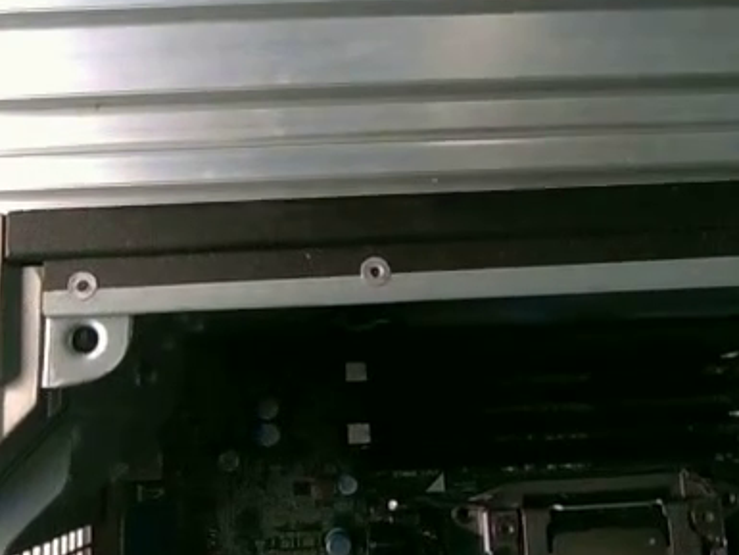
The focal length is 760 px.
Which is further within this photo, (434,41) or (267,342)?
(434,41)

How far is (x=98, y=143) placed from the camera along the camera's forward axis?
314 mm

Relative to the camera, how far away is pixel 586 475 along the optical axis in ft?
0.88

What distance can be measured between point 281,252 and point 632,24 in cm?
25.7

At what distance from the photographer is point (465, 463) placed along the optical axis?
0.881 feet

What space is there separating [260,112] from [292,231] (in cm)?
19.9

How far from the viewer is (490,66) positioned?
12.66 inches

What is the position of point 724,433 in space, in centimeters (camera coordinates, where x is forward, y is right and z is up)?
(27.2, 12.7, -5.5)

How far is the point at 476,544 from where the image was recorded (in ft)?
0.87

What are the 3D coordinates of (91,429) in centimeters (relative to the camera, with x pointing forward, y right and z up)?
(15.6, -5.7, -3.1)

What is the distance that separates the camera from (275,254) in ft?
0.43

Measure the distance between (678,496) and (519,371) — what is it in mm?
69

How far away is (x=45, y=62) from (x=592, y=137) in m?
0.23

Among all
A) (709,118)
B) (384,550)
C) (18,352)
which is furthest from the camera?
(709,118)

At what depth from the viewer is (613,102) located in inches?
12.59

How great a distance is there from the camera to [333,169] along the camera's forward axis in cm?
31.3

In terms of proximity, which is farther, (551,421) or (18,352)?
(551,421)

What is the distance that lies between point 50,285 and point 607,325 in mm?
208

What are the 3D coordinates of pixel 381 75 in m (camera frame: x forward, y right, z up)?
(0.320, 0.005, 0.086)

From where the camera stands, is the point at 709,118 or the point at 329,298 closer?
the point at 329,298

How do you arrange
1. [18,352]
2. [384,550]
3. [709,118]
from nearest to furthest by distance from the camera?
[18,352], [384,550], [709,118]

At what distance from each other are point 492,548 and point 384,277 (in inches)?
6.46

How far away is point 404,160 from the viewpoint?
314 mm
